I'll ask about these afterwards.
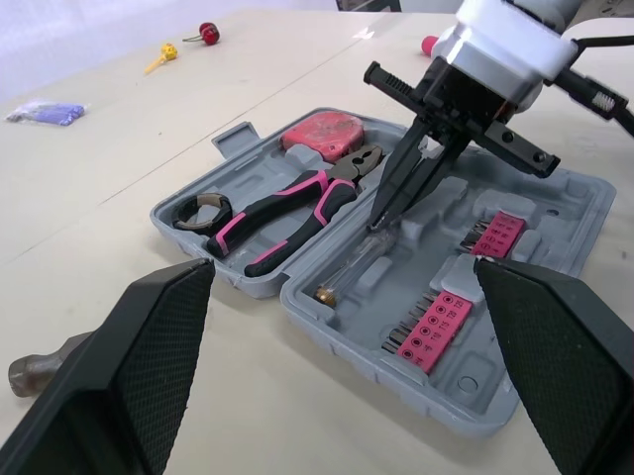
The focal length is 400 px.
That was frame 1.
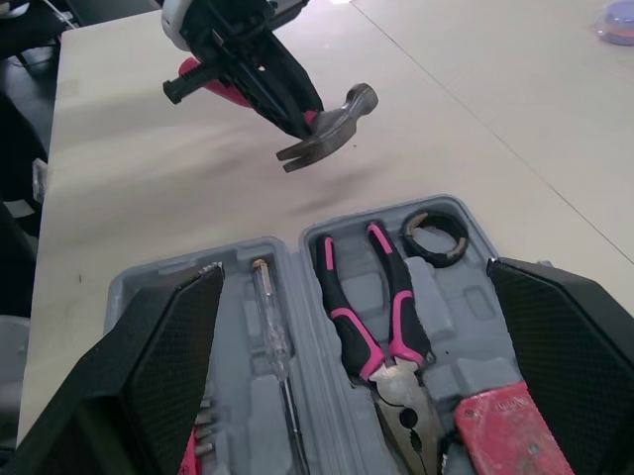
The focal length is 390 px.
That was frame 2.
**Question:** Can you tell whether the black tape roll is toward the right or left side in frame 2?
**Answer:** right

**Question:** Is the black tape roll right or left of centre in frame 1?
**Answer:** left

